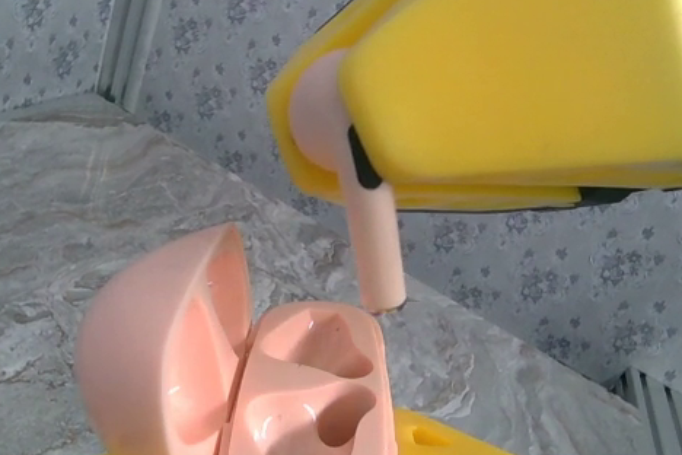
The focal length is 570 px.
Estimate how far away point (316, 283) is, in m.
0.55
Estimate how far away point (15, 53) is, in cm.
60.6
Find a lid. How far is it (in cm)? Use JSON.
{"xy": [166, 371], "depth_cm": 5.6}
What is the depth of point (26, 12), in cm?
59.4
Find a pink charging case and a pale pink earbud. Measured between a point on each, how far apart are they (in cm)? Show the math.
Pink charging case: at (306, 429), depth ≈ 7.3 cm
Pale pink earbud: at (375, 248), depth ≈ 6.9 cm
Gap across the image ≈ 2.5 cm
Depth gap = 7.3 - 6.9 = 0.4 cm
Straight-line distance = √(gap across the image² + depth gap²) = √(2.5² + 0.4²) = 2.5 cm
